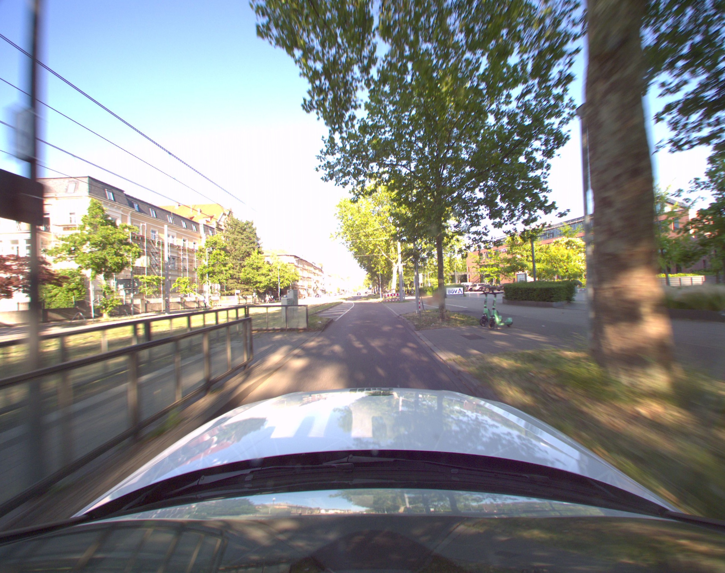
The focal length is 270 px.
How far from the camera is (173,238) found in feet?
169

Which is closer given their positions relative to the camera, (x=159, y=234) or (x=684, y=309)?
(x=684, y=309)

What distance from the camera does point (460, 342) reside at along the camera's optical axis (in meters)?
6.97

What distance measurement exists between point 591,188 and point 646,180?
0.48 m

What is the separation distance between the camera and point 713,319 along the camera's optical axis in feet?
24.7

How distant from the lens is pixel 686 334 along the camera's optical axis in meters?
6.10

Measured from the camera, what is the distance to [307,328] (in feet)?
31.7

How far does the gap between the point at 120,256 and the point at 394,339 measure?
28591 millimetres

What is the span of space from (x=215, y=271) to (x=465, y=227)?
37.4m

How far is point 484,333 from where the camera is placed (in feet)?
26.1

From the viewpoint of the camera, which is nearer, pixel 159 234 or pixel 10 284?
pixel 10 284

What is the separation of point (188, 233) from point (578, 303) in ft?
211

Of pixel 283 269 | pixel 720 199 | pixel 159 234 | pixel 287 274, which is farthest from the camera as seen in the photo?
pixel 287 274

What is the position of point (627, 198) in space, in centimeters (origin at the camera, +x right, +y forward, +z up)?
(288, 301, 94)

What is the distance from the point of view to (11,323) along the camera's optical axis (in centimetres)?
2106

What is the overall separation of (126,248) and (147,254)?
26.3 m

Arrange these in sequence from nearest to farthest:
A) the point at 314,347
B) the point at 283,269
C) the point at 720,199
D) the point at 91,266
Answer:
the point at 314,347, the point at 720,199, the point at 91,266, the point at 283,269

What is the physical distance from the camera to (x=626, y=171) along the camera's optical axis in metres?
3.01

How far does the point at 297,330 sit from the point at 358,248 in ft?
104

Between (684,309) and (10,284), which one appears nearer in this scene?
(684,309)

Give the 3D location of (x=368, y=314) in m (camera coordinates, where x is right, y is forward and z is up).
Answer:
(0.07, 16.19, -1.74)

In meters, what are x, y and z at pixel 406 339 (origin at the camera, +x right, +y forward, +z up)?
(1.14, 7.94, -1.57)

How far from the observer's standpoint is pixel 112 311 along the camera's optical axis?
2505 centimetres
